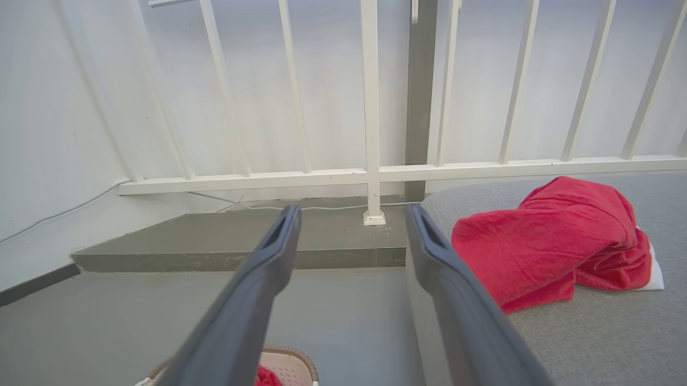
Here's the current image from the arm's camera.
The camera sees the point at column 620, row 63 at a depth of 82.0 cm.
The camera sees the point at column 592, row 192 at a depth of 25.0 cm.
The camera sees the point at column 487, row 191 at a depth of 45.8 cm.
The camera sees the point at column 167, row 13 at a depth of 83.1 cm.
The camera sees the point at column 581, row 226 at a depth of 22.5 cm.
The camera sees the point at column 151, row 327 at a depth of 65.2 cm.
